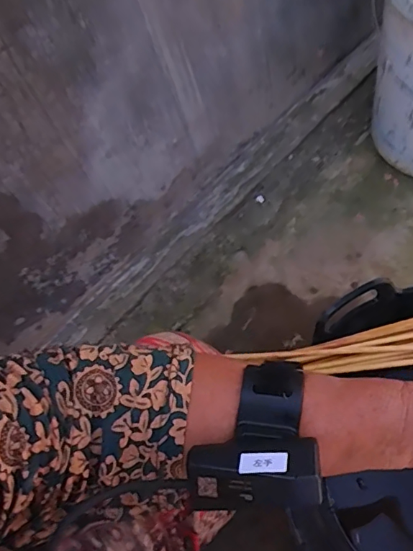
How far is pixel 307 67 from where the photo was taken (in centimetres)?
98.4

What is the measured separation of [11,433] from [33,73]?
48.4 centimetres

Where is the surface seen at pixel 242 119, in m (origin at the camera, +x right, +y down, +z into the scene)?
(0.072, -0.280, 0.917)

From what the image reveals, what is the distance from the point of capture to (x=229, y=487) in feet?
0.781

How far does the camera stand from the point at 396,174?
950 mm

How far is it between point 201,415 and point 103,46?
52.0cm

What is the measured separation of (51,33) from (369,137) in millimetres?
654

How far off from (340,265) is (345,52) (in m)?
0.473

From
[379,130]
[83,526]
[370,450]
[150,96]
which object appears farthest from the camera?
[379,130]

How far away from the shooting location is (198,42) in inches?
29.39

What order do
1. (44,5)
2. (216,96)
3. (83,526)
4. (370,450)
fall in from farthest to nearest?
(216,96) → (44,5) → (83,526) → (370,450)

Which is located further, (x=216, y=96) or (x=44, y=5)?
(x=216, y=96)

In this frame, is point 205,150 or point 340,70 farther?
point 340,70

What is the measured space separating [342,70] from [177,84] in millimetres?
469

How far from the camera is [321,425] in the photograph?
0.260 meters

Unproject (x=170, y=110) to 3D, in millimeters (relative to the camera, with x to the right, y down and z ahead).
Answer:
(-48, -243, 769)

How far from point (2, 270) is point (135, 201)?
230mm

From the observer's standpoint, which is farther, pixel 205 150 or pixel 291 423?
pixel 205 150

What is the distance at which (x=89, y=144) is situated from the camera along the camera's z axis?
2.322 ft

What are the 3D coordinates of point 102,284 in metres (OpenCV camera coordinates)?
(-0.175, 0.019, 0.879)

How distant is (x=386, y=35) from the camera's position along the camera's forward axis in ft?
2.572

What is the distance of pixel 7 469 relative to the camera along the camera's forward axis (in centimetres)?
23.7

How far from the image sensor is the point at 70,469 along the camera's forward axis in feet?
0.887
